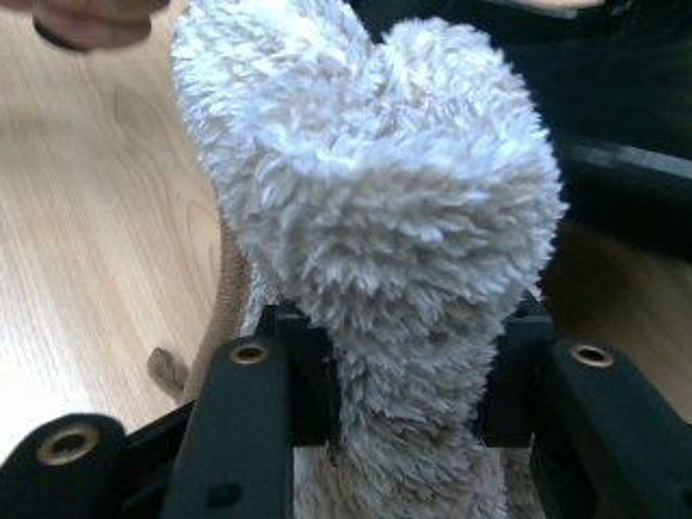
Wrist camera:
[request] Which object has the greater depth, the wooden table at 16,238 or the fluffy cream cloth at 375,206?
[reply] wooden table
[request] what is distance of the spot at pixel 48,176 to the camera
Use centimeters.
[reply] 23.3
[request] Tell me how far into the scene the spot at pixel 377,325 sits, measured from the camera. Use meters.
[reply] 0.073
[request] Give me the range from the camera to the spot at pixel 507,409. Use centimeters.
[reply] 8.0
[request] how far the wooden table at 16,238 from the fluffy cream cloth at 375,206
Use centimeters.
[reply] 21.1
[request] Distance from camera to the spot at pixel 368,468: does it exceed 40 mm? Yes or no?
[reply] yes
